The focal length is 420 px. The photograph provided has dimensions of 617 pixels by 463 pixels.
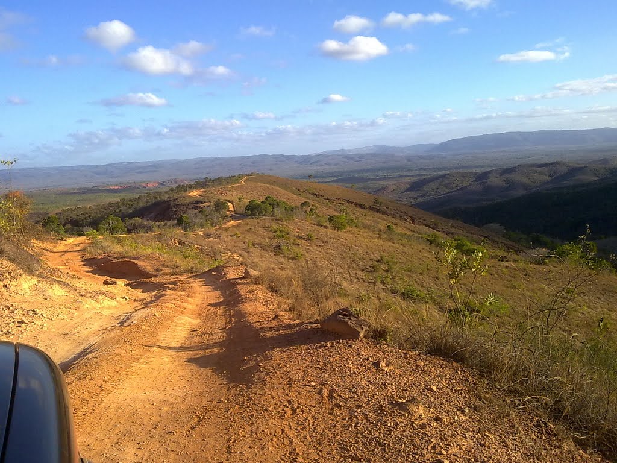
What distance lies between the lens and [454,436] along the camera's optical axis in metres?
3.45

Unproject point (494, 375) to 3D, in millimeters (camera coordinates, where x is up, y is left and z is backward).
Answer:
(-1494, -1924, -4359)

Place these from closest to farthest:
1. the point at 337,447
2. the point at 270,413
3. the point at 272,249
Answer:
1. the point at 337,447
2. the point at 270,413
3. the point at 272,249

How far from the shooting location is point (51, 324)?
25.6 feet

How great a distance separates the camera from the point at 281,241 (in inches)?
959

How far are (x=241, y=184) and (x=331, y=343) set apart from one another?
4996 centimetres

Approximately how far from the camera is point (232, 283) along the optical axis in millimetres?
11375

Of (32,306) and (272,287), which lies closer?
(32,306)

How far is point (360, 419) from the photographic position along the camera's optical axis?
3.75 metres

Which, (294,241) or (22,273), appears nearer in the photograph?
(22,273)

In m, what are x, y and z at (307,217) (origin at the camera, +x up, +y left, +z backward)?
(1.23, 0.08, -36.56)

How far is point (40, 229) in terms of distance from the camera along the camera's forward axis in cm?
2045

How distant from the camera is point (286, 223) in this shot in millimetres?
31234

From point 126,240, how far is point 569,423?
1968 centimetres

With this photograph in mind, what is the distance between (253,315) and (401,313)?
286 centimetres

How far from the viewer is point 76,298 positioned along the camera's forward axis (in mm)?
9430

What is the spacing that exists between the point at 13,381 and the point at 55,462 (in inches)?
23.4

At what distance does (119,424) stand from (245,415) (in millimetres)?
1253

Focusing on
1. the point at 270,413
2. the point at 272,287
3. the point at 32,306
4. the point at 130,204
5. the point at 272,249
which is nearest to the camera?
the point at 270,413

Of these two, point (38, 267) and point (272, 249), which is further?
point (272, 249)

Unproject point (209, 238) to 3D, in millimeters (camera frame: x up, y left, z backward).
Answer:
(-376, 5376, -22844)

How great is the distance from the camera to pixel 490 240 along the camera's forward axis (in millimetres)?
42719

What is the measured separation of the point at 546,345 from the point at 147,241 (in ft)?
61.3
